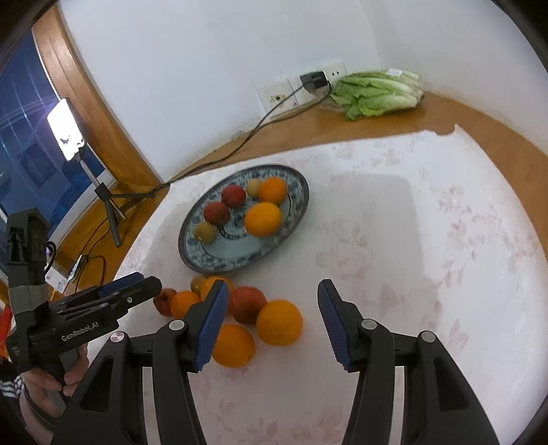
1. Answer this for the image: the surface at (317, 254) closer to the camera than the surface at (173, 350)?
No.
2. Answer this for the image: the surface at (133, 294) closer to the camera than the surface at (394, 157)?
Yes.
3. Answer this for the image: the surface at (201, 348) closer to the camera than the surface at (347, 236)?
Yes.
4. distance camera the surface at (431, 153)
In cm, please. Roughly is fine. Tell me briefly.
21 cm, roughly.
